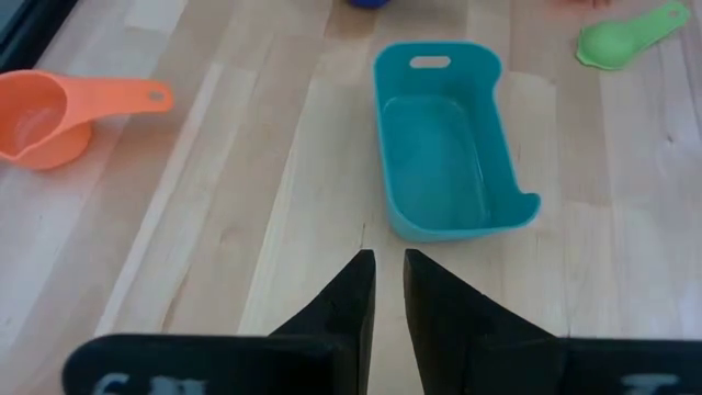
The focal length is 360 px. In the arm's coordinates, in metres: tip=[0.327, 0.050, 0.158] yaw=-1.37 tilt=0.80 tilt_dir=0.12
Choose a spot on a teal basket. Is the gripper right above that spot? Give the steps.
Teal basket: pixel (456, 199)
Where the gripper would land: (349, 326)
Gap right in the image ≈ 0.088 m
Gap up in the image ≈ 0.101 m
Image right, in the arm's axes = (cos(yaw), sin(yaw)) = (cos(-1.37), sin(-1.37)) = (0.199, -0.980)
Image up, in the arm's axes = (-sin(yaw), cos(yaw)) = (0.980, 0.199)
Move = gap right × image right + gap up × image up = 0.088 × (0.199, -0.980) + 0.101 × (0.980, 0.199) = (0.116, -0.066) m
New position = tip + move = (0.327, 0.050) + (0.116, -0.066) = (0.443, -0.016) m
Distance to move = √(0.116² + (-0.066)²) = 0.133 m
Lined up (within 0.02 m)? 0.133 ≥ 0.02, so no
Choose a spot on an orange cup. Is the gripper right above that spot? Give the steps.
Orange cup: pixel (52, 104)
Where the gripper would land: (349, 326)
Gap right in the image ≈ -0.245 m
Gap up in the image ≈ 0.163 m
Image right, in the arm's axes = (cos(yaw), sin(yaw)) = (cos(-1.37), sin(-1.37)) = (0.199, -0.980)
Image up, in the arm's axes = (-sin(yaw), cos(yaw)) = (0.980, 0.199)
Move = gap right × image right + gap up × image up = -0.245 × (0.199, -0.980) + 0.163 × (0.980, 0.199) = (0.111, 0.273) m
New position = tip + move = (0.327, 0.050) + (0.111, 0.273) = (0.438, 0.323) m
Distance to move = √(0.111² + 0.273²) = 0.295 m
Lined up (within 0.02 m)? 0.295 ≥ 0.02, so no
